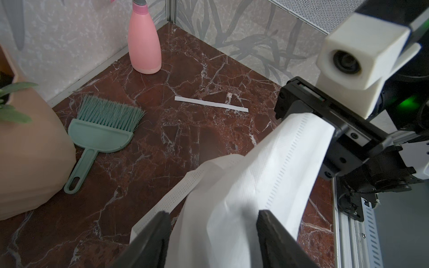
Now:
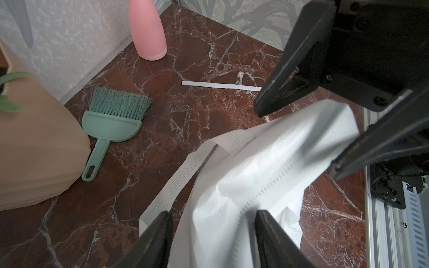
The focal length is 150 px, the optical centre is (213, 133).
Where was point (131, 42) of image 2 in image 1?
[126, 54]
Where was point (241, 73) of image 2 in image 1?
[230, 94]
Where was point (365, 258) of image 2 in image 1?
[334, 266]
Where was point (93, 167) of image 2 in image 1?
[78, 178]
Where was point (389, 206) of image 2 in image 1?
[351, 219]
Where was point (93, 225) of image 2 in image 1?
[73, 241]
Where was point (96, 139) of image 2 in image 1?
[82, 148]
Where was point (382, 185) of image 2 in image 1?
[346, 201]
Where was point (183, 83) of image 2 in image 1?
[176, 98]
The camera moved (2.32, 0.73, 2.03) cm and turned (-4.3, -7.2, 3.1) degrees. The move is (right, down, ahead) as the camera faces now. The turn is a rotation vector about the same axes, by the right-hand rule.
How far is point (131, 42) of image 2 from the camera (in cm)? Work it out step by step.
In image 1: (126, 54)
Lens distortion: small, but non-square pixels can throw off triangulation
Depth ≈ 43.9 cm
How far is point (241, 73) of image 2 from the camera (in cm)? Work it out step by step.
In image 1: (230, 94)
Lens distortion: small
With the camera's turn undone = (230, 94) rotated by (4.3, 7.2, -3.1) degrees = (248, 79)
Disparity in x = 248 - 241 = 7 px, too small to triangulate
Depth ≈ 45.1 cm
